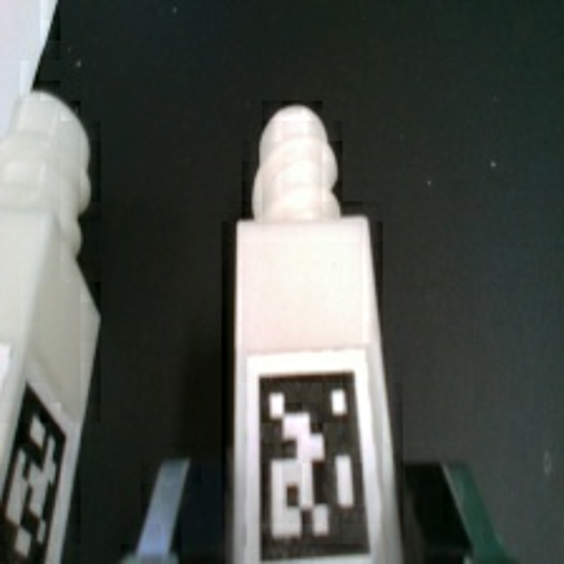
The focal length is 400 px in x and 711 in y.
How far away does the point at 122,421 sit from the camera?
0.348 feet

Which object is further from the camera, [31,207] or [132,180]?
[132,180]

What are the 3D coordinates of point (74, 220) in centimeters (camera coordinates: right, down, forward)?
(-5.5, -0.8, 10.4)

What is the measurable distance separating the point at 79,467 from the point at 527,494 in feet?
0.380

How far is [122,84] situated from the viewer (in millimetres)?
142

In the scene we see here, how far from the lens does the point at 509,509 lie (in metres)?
0.103

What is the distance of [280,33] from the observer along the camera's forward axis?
0.501 ft

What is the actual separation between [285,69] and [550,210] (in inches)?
3.70

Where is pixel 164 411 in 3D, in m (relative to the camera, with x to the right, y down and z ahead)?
(-0.033, 0.020, 0.107)

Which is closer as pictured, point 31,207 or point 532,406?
point 31,207

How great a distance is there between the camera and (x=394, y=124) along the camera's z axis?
0.141 m

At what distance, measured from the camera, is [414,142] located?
13.9 cm

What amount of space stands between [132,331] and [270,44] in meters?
0.079

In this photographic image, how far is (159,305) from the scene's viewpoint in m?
0.117

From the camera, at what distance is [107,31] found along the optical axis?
0.489 feet

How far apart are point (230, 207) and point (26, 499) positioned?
70 millimetres

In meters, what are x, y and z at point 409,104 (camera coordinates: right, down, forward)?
(0.044, -0.035, 0.144)

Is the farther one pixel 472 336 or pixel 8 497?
pixel 472 336

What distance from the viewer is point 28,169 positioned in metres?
0.099

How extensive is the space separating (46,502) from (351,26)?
0.132m

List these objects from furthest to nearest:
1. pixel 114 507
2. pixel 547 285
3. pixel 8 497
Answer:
pixel 547 285 → pixel 114 507 → pixel 8 497

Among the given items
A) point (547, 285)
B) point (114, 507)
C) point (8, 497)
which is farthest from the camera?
point (547, 285)

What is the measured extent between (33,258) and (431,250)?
0.108 m
